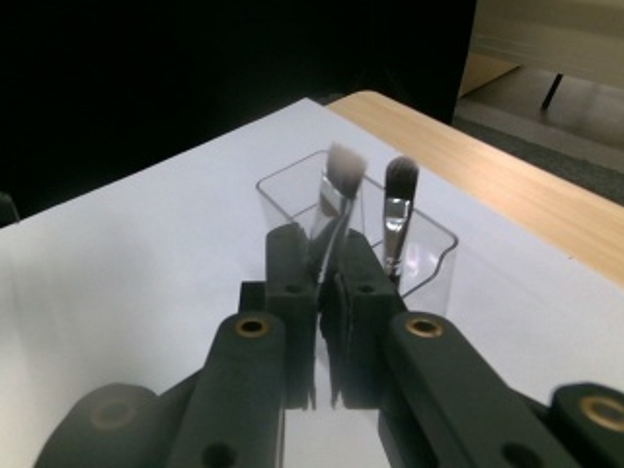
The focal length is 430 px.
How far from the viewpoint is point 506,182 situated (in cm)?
44.4

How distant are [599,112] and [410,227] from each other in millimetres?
1794

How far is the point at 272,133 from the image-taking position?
1.775 feet

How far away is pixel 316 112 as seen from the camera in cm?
56.2

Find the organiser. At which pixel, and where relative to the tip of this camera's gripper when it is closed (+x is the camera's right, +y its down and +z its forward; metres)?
(416,242), offset (0.061, -0.001, 0.141)

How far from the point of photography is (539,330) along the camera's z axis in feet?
0.970

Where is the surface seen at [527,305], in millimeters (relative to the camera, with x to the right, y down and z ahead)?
(151, 50, 311)

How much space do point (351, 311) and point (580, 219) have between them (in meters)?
0.391

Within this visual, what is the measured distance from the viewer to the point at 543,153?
60.78 inches

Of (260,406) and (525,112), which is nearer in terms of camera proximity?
(260,406)

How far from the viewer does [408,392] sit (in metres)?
0.064

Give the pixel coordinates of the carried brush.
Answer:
(344, 195)

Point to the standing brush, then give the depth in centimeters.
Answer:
(396,207), 25.1 centimeters

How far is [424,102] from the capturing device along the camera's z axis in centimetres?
142.1

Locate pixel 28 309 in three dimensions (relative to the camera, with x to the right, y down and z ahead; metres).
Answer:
(-0.265, 0.070, 0.373)

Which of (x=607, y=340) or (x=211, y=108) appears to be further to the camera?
(x=211, y=108)

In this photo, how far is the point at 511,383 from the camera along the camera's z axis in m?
0.273

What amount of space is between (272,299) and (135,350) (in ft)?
0.954

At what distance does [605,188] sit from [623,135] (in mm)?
310
